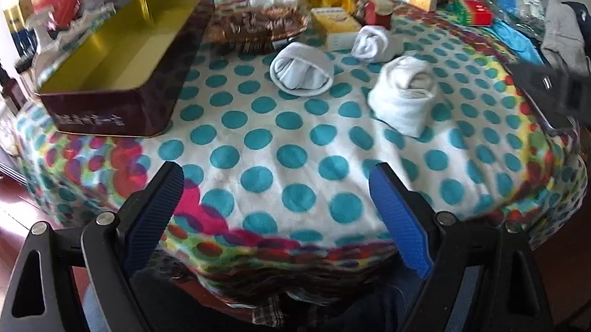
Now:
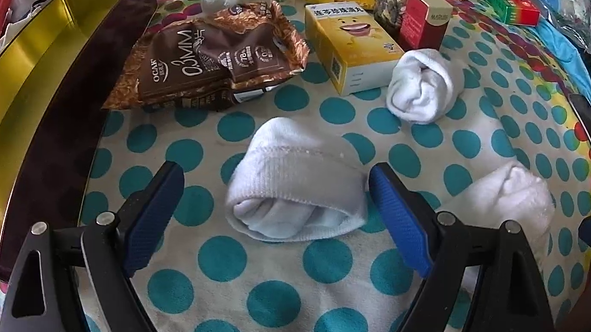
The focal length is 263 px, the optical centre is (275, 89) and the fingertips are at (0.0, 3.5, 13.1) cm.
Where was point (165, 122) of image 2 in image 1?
[232, 58]
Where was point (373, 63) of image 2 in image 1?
[345, 32]
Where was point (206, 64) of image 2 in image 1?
[258, 28]
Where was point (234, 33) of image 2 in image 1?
[272, 17]
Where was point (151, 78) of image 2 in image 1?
[231, 30]
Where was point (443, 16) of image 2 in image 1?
[388, 10]
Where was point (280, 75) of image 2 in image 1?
[296, 31]
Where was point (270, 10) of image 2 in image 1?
[291, 9]
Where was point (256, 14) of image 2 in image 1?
[283, 10]
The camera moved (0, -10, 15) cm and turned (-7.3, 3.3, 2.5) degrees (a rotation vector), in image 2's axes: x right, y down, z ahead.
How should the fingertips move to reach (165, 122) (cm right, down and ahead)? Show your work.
Match in image 1: (232, 58)
Lens distortion: small
Without the rotation = (232, 58) rotated by (7.3, -3.3, -2.5) degrees = (213, 25)
Parallax in y = 25 - 122 = -97 px
Pixels from centre = 25 - 89 = -64 px
Depth = (focal length * move down - pixels from centre * move ahead) / parallax = (263 * (-10) - (-64) * 15) / (-97) = (-2630 - (-960)) / (-97) = -1670 / (-97) = 17.2 cm
Right of the camera ~ -7.7 cm
Down from the camera ~ 2.3 cm
From the fingertips = (right, down, depth) - fingertips = (-7.7, 2.3, 17.2) - (0.0, 3.5, 13.1) = (-7.7, -1.2, 4.1) cm
Is that point where the fingertips would close? no
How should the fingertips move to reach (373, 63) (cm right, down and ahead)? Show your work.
Match in image 1: (345, 32)
Lens distortion: small
Without the rotation = (345, 32) rotated by (7.3, -3.3, -2.5) degrees = (328, -6)
Parallax in y = -6 - 63 = -69 px
Pixels from centre = -6 - 89 = -95 px
Depth = (focal length * move down - pixels from centre * move ahead) / parallax = (263 * (-10) - (-95) * 15) / (-69) = (-2630 - (-1425)) / (-69) = -1205 / (-69) = 17.5 cm
Right of the camera ~ 6.9 cm
Down from the camera ~ -1.8 cm
From the fingertips = (right, down, depth) - fingertips = (6.9, -1.8, 17.5) - (0.0, 3.5, 13.1) = (6.9, -5.3, 4.4) cm
Is that point where the fingertips would close? no
